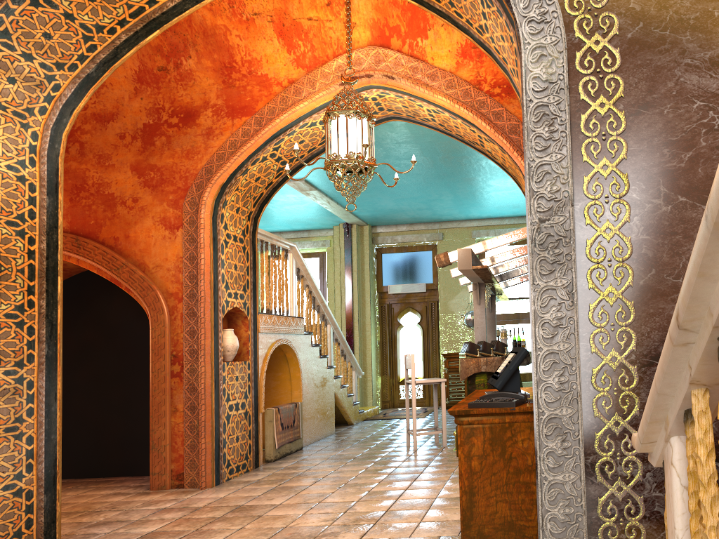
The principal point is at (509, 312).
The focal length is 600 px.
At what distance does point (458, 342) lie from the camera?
1426 centimetres

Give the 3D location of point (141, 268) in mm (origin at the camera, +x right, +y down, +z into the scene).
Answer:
(-4064, -492, 6696)

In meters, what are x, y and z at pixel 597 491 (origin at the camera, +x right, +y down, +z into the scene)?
(0.51, 0.94, 3.13)

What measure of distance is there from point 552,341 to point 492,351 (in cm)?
486

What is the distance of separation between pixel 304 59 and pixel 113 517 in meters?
4.95

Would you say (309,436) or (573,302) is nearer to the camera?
(573,302)

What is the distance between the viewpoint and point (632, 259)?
3188 mm

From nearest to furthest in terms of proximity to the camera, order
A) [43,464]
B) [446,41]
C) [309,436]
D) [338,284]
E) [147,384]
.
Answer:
[43,464] < [446,41] < [147,384] < [309,436] < [338,284]

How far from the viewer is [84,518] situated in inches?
214

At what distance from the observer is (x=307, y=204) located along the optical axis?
12101mm

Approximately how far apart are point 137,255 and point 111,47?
2.85m

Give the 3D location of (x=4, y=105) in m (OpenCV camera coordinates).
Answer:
(-3.44, -1.41, 4.09)

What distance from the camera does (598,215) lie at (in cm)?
321

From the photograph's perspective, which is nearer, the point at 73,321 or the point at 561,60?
the point at 561,60

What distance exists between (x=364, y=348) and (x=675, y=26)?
1182 cm

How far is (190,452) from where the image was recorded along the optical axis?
653 centimetres

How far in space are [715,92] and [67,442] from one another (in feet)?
27.2

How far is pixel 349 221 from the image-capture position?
13.6 m

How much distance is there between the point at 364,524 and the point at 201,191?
4.25 metres

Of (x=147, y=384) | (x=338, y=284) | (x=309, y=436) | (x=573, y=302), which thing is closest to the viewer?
(x=573, y=302)

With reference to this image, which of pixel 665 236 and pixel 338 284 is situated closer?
pixel 665 236

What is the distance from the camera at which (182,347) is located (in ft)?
21.7

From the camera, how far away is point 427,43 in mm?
6451
